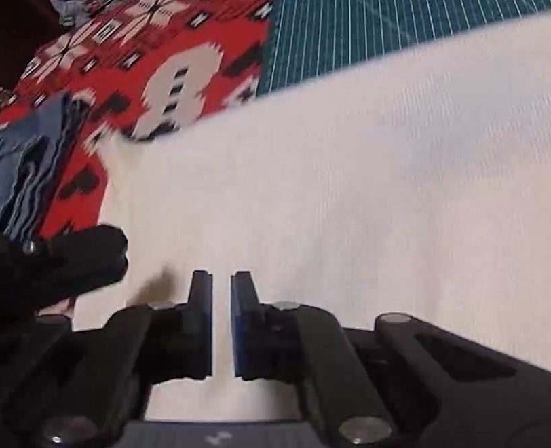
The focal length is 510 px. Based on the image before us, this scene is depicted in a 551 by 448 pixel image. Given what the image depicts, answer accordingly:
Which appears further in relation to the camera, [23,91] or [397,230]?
[23,91]

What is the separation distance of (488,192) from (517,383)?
0.131 metres

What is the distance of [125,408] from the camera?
6.5 centimetres

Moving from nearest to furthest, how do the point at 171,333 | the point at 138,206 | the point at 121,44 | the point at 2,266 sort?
1. the point at 171,333
2. the point at 2,266
3. the point at 138,206
4. the point at 121,44

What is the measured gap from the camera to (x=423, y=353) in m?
0.080

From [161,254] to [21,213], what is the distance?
14.7 centimetres

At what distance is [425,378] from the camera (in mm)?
71

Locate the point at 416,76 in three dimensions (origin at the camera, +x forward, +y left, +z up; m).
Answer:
(0.230, -0.070, 0.069)

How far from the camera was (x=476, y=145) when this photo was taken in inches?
7.72

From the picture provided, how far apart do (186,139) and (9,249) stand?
0.143 m

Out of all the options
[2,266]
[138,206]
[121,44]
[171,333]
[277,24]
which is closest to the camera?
[171,333]

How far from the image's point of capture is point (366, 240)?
0.656ft

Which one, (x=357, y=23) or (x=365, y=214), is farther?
(x=357, y=23)

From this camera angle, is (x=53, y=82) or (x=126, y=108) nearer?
(x=126, y=108)

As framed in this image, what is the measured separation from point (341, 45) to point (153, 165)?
0.131 metres

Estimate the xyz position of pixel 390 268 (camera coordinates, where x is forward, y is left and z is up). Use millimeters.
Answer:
(188, -44, -17)

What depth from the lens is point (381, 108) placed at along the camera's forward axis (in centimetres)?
23.1

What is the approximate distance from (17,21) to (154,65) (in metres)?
2.155

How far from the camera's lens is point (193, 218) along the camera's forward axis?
0.823ft

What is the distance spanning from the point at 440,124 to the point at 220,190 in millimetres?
112

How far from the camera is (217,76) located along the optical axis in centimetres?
32.6

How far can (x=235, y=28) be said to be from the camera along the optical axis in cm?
34.8

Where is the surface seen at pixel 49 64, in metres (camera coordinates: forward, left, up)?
(0.493, 0.246, 0.171)
